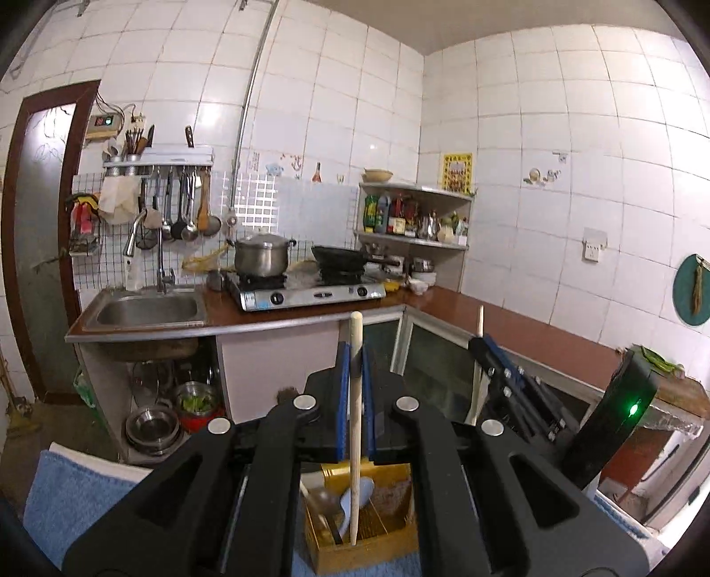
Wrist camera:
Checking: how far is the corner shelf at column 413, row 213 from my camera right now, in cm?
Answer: 177.5 cm
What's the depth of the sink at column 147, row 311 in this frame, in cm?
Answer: 87.1 cm
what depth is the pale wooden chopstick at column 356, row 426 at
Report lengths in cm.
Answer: 11.3 cm
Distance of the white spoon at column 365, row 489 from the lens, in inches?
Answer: 9.5 in
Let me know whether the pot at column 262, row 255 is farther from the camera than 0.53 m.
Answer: Yes
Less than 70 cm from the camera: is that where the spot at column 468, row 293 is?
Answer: No
